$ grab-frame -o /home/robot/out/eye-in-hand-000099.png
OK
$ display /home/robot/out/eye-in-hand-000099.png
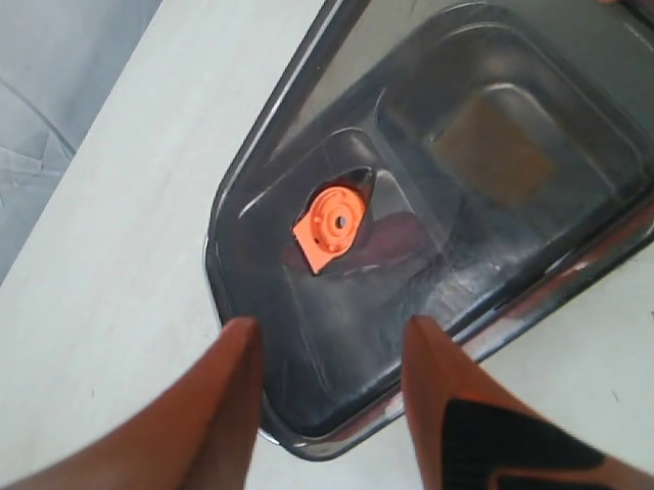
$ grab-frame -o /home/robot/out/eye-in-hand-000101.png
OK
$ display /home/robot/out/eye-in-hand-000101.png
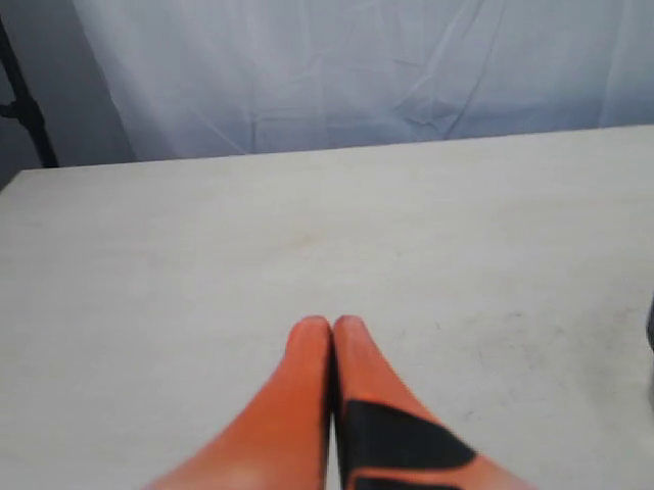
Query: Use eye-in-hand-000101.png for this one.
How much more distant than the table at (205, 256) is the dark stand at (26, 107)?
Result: 7.3 in
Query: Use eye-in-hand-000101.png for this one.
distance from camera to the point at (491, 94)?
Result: 28.0 in
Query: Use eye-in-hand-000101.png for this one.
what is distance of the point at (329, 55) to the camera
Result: 26.7 in
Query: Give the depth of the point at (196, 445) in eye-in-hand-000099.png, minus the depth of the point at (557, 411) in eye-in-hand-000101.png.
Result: -11.0 in
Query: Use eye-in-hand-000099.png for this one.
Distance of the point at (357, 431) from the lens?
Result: 9.6 in
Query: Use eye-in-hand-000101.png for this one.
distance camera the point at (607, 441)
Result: 12.9 in
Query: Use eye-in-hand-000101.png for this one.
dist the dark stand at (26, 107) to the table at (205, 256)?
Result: 15.6 in
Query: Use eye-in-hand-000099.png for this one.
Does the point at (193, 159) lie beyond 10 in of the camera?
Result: Yes
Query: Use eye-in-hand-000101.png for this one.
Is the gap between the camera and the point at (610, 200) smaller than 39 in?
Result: Yes
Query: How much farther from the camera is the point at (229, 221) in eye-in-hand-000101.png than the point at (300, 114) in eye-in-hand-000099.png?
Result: 10.6 in
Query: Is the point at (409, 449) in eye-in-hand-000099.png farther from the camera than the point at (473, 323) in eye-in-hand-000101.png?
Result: No
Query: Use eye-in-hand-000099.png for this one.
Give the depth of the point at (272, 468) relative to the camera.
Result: 12.3 in
